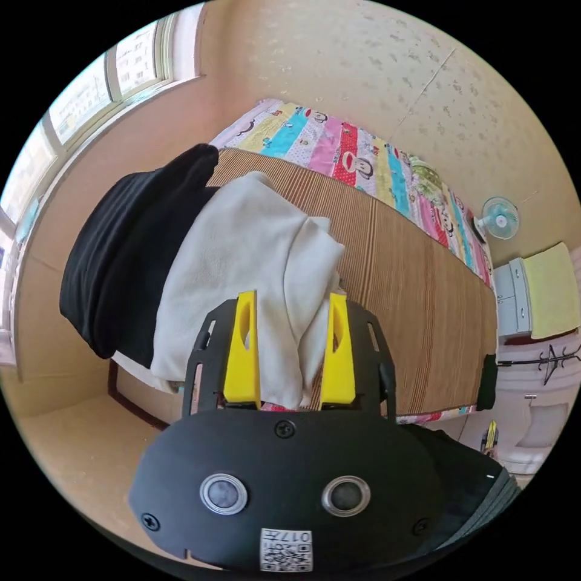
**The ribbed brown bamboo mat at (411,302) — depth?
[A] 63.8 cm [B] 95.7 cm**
A

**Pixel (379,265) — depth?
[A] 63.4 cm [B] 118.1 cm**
A

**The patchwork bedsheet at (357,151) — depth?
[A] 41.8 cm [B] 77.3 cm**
B

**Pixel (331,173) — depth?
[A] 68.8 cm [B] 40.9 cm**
A

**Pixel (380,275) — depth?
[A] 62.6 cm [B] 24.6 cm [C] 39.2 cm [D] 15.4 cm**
A

